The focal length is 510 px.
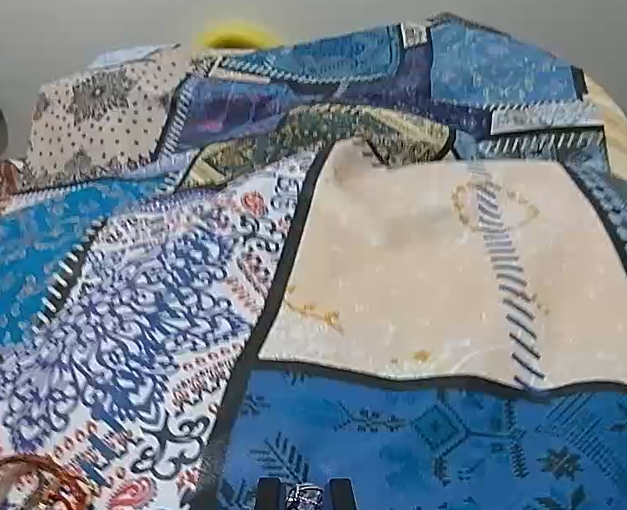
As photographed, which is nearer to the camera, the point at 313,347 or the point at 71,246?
the point at 313,347

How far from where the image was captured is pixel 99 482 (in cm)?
14.5

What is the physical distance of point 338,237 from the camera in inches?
10.24

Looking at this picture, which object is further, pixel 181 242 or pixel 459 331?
pixel 181 242

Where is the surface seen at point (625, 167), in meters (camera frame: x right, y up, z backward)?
(0.314, 0.106, -0.452)

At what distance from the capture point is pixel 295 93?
26.77 inches

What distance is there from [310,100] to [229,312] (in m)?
0.511

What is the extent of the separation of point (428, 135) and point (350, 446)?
37.8 centimetres

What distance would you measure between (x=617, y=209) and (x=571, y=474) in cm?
19.8

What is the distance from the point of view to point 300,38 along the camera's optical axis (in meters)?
1.414

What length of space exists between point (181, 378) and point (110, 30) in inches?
61.32

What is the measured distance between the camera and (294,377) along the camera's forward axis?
0.172 m

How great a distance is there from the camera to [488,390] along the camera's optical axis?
16.7cm

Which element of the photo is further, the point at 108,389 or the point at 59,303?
the point at 59,303

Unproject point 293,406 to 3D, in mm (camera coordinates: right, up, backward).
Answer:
(-6, -48, -161)

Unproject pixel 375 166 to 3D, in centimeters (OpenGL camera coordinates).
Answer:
(4.1, 6.0, -34.2)

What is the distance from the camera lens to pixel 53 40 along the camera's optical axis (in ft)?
4.652

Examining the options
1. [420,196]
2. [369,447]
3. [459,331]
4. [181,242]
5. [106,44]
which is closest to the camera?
[369,447]

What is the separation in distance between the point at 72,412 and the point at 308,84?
61.7 cm

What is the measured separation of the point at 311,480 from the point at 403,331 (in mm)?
77

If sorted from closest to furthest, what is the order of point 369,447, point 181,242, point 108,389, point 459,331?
point 369,447, point 108,389, point 459,331, point 181,242

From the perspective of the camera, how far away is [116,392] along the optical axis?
0.172 m

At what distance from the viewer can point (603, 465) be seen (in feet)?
0.431
